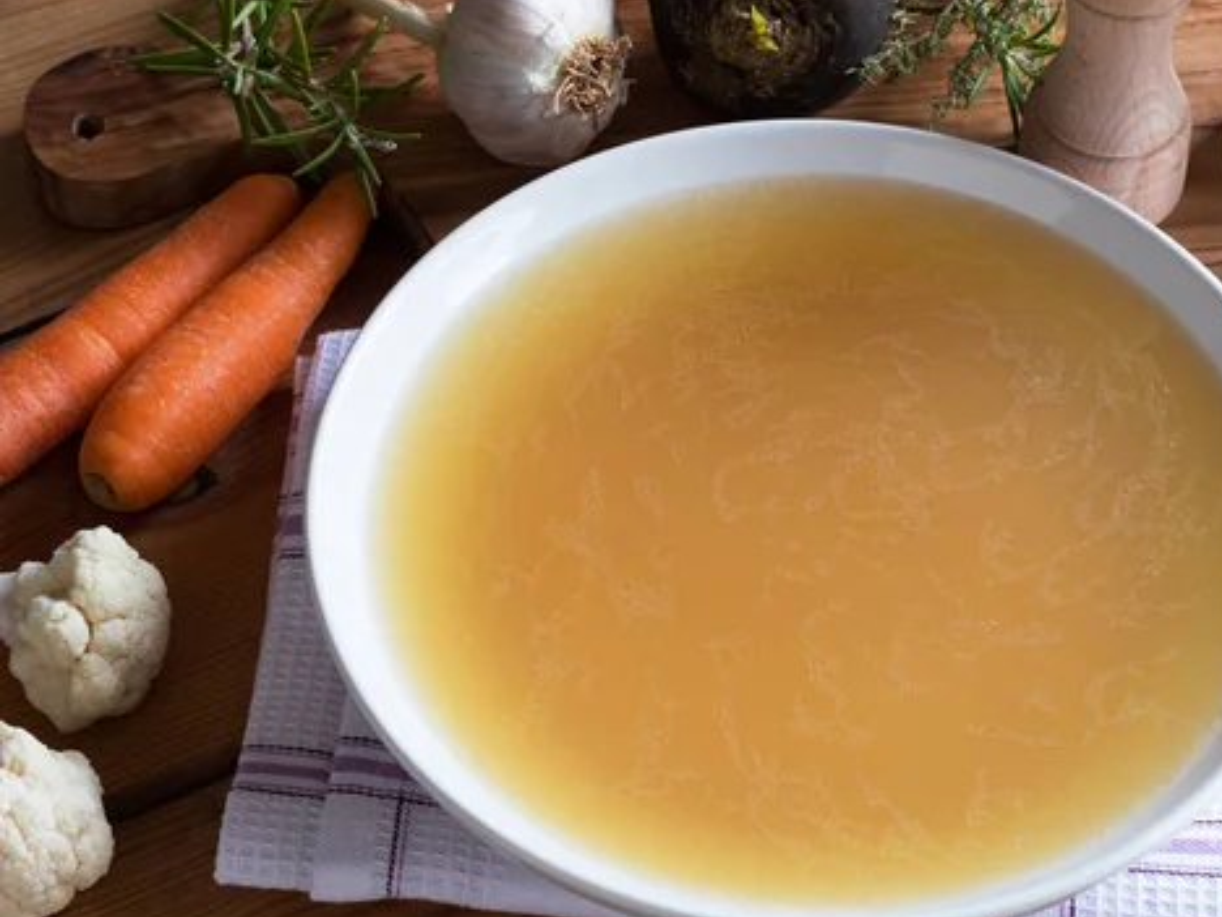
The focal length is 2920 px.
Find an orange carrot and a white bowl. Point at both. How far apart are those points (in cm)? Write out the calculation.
Orange carrot: pixel (220, 356), depth ~ 79.9 cm
White bowl: pixel (745, 160), depth ~ 77.8 cm
Offset across the image ~ 15.3 cm
Depth offset = 79.9 - 77.8 = 2.1 cm
Total distance = sqrt(offset across the image**2 + depth offset**2) = sqrt(15.3**2 + 2.1**2) = 15.4 cm
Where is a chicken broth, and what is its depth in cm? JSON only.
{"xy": [829, 539], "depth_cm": 71.7}
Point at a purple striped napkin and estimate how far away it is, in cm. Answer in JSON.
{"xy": [1150, 905], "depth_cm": 69.3}
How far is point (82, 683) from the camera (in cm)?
72.4
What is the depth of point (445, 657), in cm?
69.4
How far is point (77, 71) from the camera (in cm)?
86.7
